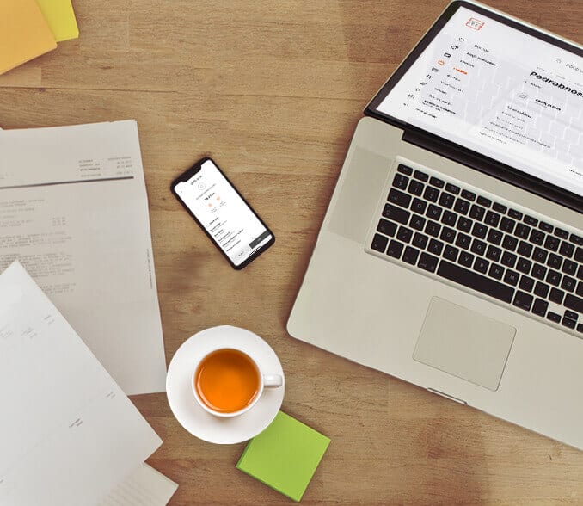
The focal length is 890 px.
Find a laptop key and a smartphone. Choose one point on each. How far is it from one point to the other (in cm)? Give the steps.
Laptop key: pixel (475, 281), depth ~ 109.5 cm
Smartphone: pixel (222, 212), depth ~ 109.5 cm
Difference in the image plane ~ 32.5 cm
Depth difference = 109.5 - 109.5 = 0.0 cm
Distance = sqrt(difference in the image plane**2 + depth difference**2) = sqrt(32.5**2 + 0.0**2) = 32.5 cm
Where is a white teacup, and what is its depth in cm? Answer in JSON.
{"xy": [230, 381], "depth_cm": 103.6}
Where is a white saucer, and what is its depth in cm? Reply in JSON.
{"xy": [199, 415], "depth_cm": 103.4}
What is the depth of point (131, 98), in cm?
110.1
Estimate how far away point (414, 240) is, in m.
1.092
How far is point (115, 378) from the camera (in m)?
1.065
